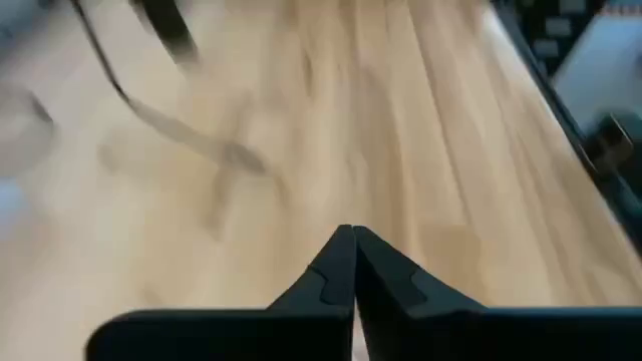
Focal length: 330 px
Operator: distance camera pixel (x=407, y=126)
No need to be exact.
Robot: 0.37 m
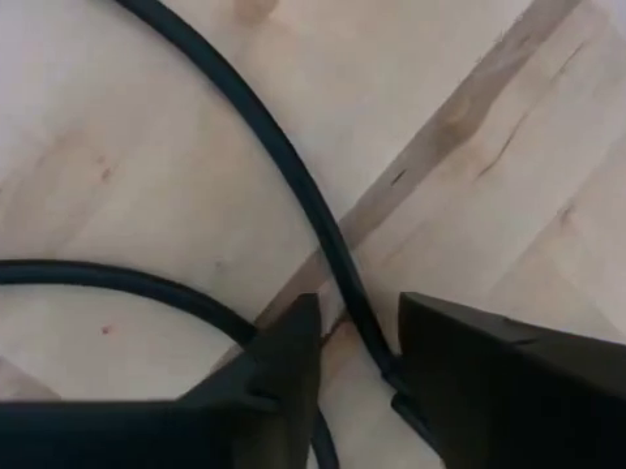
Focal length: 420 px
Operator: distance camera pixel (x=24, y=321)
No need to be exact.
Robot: 0.08 m
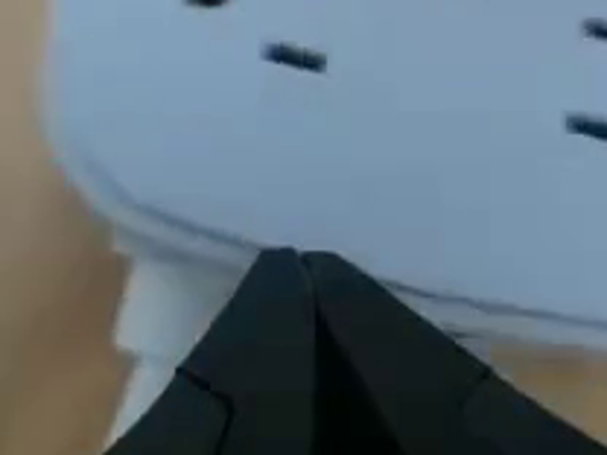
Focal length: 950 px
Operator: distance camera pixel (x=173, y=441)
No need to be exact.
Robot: 0.06 m
